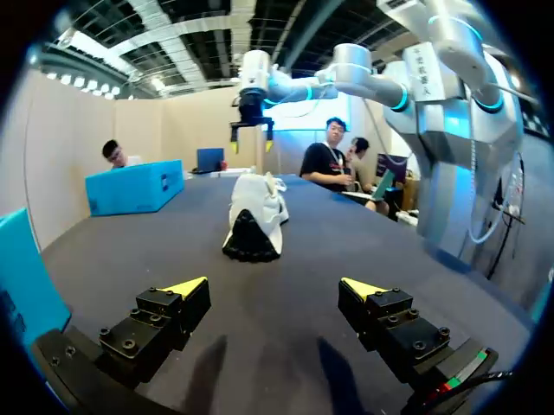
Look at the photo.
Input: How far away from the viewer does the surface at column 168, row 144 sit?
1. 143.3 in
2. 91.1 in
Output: 2
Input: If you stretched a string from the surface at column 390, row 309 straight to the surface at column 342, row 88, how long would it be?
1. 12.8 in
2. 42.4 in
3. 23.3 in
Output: 3
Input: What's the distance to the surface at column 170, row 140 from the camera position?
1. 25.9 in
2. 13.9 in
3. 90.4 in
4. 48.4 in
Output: 3
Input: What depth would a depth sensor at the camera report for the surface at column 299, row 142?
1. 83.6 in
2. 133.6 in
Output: 1
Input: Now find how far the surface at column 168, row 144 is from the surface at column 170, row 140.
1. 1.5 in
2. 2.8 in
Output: 2
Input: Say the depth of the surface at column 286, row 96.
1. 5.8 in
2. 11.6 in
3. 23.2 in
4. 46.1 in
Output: 3
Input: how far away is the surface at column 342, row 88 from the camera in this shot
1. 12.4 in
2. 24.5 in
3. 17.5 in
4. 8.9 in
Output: 3
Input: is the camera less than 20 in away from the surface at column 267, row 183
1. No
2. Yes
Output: 2
